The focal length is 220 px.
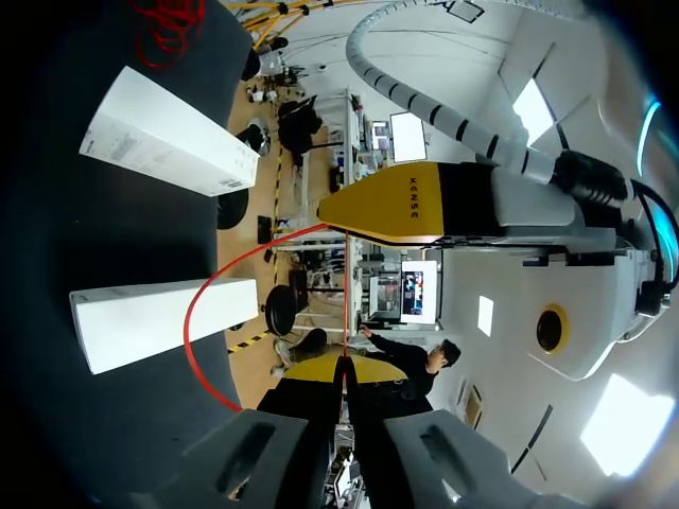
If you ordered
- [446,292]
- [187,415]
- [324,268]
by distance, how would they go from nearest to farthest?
[187,415] < [324,268] < [446,292]

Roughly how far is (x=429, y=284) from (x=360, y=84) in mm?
2647

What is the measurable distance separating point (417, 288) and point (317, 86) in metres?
2.82

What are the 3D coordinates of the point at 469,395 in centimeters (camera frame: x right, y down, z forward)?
(225.3, 245.6, 305.1)

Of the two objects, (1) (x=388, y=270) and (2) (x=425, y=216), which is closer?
(2) (x=425, y=216)

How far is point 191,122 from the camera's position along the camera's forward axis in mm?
178

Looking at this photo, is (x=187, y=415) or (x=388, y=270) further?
(x=388, y=270)

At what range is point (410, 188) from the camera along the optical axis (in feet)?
0.23

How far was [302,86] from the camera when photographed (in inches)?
89.88

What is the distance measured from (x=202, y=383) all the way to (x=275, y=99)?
2.45m

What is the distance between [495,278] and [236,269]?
328.5 centimetres

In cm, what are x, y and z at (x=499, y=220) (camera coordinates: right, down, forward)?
(5.1, -1.3, 6.0)

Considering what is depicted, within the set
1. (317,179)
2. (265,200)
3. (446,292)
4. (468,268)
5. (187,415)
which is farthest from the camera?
(446,292)

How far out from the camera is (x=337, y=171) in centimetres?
378.8

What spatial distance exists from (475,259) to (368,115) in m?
3.13

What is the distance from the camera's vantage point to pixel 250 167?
31.0 centimetres

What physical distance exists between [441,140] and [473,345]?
398.3cm

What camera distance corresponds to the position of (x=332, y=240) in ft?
6.64

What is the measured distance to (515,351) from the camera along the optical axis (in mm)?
1957

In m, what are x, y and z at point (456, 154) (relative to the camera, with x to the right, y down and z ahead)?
(2.522, -2.387, 4.210)

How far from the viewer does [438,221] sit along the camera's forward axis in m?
0.07

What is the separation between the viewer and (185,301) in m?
0.20

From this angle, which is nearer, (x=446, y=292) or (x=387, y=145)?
(x=387, y=145)
